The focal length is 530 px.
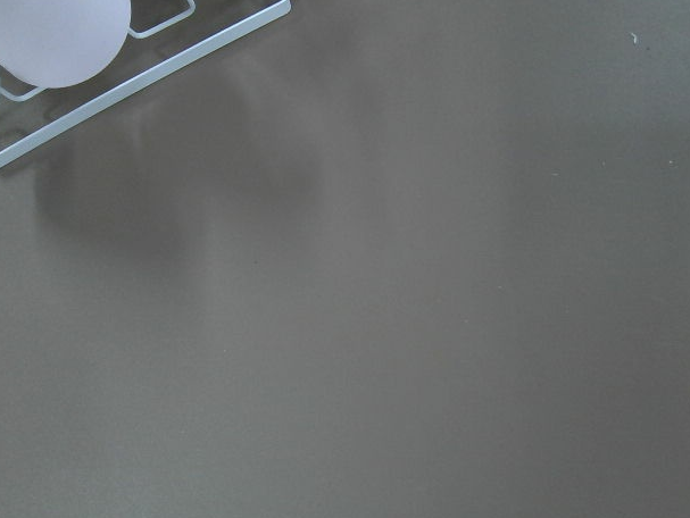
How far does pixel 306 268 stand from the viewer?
1.120ft

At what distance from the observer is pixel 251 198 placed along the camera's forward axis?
0.346 metres

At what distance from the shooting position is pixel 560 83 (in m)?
0.343

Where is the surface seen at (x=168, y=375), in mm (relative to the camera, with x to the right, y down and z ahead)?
(-113, 75, 340)

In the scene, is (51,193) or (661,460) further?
(51,193)

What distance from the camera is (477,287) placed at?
0.336 m

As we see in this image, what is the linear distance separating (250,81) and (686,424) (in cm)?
35.4

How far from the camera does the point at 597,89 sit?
1.121ft

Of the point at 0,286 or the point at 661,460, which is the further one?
the point at 0,286

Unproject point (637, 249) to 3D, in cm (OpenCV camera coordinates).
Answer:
(18.6, -0.6, 33.4)

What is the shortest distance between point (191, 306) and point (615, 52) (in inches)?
12.65

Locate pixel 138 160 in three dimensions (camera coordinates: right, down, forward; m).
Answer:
(-0.136, -0.065, 0.350)

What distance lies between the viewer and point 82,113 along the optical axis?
13.62 inches

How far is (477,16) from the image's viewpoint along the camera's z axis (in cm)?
34.8

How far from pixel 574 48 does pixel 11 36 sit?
1.045 ft

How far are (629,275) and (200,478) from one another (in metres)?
0.301

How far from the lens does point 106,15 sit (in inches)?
10.02

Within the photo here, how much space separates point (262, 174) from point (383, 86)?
0.098 meters

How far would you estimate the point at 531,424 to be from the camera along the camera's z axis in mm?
330

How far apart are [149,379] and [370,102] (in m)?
0.229
